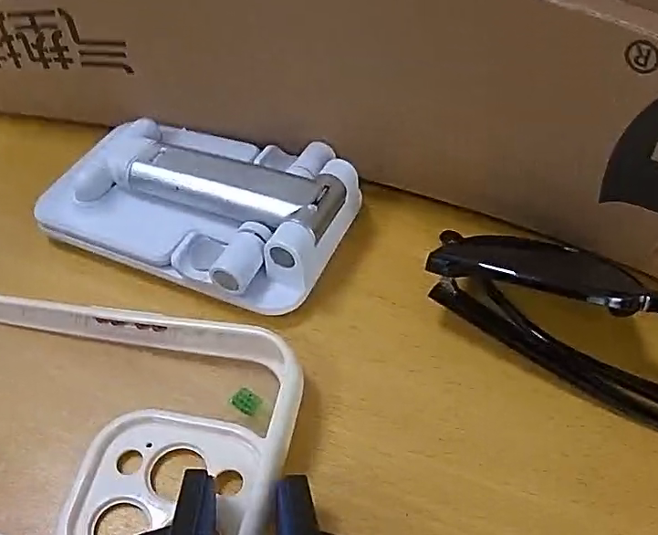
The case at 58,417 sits 5.5 inches from the camera.
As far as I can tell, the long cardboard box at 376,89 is 6.6 inches from the camera.
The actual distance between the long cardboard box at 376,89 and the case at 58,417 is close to 5.3 inches.
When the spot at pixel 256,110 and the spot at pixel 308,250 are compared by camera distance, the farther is the spot at pixel 256,110.
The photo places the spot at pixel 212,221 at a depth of 6.7 inches.
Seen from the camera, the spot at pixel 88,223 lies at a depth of 6.9 inches.
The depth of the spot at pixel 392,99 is 6.6 inches.
